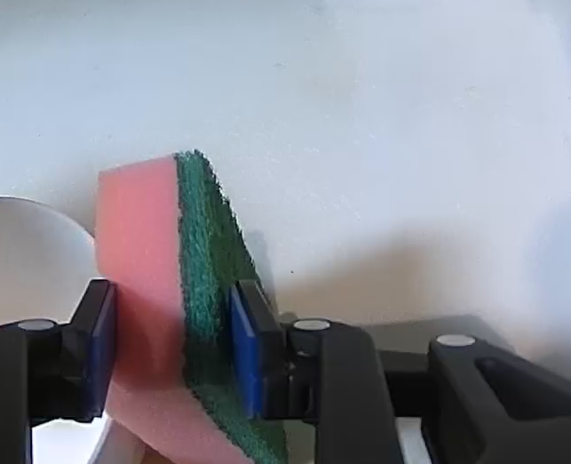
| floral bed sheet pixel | Not in the image. |
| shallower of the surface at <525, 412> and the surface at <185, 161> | The surface at <525, 412>. |
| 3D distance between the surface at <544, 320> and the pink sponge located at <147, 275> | 180 mm. |
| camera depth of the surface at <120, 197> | 153 mm. |
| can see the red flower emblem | No. |
